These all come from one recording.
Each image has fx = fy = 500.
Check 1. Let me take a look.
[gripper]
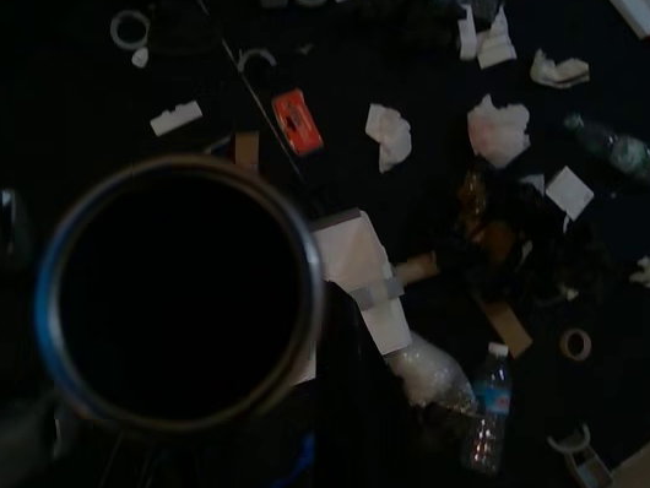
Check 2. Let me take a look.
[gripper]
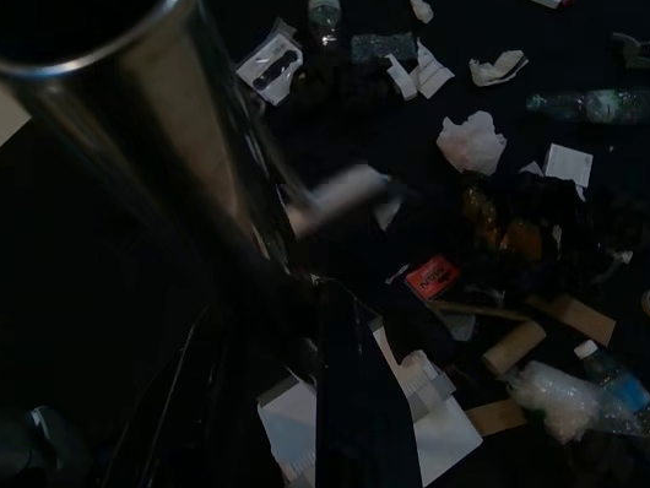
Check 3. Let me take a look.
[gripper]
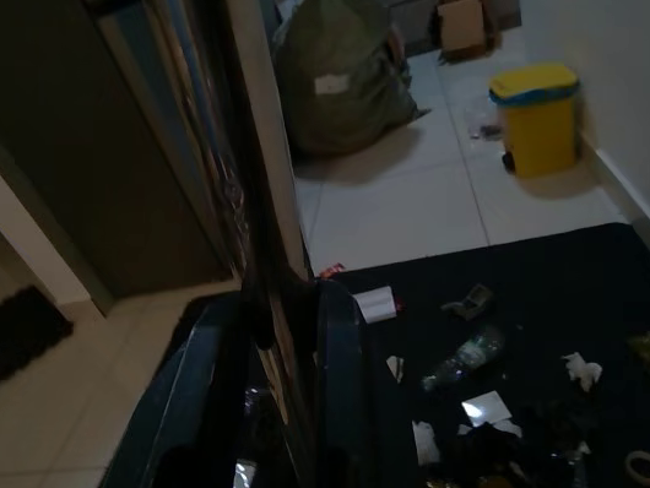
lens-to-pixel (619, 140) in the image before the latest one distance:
0.683 m
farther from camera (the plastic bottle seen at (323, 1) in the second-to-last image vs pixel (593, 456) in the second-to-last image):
the plastic bottle seen at (323, 1) in the second-to-last image
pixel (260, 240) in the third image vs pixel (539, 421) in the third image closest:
pixel (260, 240) in the third image
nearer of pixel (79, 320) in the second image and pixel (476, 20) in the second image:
pixel (79, 320) in the second image
